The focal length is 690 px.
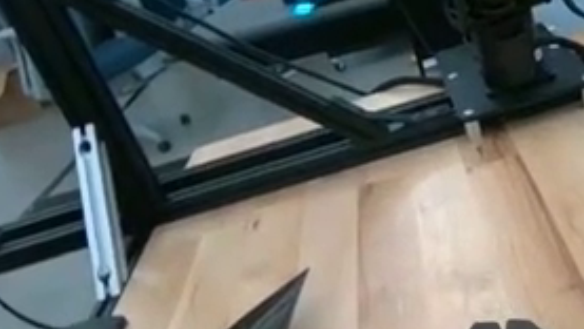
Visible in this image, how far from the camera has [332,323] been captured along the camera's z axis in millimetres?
424

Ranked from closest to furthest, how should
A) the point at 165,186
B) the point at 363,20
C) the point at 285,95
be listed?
the point at 285,95 → the point at 165,186 → the point at 363,20

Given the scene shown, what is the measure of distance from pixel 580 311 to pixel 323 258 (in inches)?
8.03

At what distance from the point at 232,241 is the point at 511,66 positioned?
283 mm

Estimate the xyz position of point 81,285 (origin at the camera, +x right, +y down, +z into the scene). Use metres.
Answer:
(-0.183, 0.110, 0.652)

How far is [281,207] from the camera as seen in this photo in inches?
23.85

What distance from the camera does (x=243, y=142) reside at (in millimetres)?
765

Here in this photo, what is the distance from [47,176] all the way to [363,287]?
3.39m

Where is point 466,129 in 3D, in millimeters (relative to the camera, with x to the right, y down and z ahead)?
(153, -31, 587)

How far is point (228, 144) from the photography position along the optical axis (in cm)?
77.2

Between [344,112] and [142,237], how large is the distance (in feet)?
0.70

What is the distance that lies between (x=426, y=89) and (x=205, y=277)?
0.32m

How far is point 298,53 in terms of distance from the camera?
1.01 metres

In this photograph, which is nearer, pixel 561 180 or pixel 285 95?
pixel 561 180

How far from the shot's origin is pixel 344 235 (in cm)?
52.2

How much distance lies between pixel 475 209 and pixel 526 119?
147mm

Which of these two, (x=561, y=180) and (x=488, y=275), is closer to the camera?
(x=488, y=275)

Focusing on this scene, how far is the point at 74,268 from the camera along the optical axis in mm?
699

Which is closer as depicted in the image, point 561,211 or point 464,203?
point 561,211

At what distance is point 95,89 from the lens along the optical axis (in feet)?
2.05

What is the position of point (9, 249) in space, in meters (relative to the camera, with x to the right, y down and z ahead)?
(-0.257, 0.082, 0.699)

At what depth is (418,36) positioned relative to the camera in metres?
0.94

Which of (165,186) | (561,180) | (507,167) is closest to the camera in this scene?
(561,180)
